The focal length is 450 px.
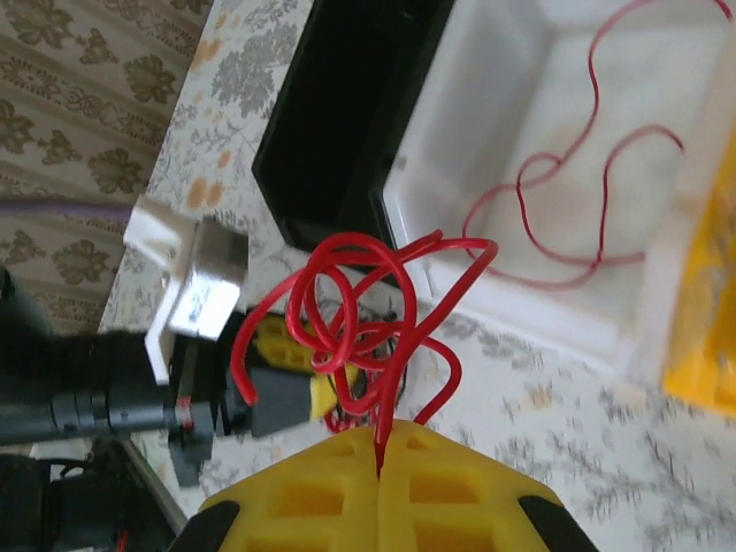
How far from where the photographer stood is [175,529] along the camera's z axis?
1.261 feet

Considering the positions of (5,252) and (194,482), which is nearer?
(194,482)

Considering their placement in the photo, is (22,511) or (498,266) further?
(22,511)

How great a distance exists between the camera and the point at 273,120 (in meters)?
0.287

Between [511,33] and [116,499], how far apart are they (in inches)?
19.23

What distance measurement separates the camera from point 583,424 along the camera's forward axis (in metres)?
0.205

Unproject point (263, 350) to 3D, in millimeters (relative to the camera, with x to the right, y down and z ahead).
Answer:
(-57, 40, 239)

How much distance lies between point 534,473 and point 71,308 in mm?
677

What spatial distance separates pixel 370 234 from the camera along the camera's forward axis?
31.6cm

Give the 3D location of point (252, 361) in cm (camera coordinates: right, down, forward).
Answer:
(-6.1, 4.4, 22.9)

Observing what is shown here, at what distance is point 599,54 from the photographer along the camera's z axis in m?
0.236

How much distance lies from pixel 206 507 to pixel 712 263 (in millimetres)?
143

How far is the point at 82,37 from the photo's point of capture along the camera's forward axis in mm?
571

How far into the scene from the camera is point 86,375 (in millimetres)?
223

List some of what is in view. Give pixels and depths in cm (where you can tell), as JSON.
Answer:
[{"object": "thin red wire", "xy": [605, 198]}, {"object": "separate thick red cable", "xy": [357, 299]}, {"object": "white bin", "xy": [506, 104], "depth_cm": 24.3}]

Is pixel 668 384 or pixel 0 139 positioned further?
pixel 0 139

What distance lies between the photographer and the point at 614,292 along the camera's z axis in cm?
20.8
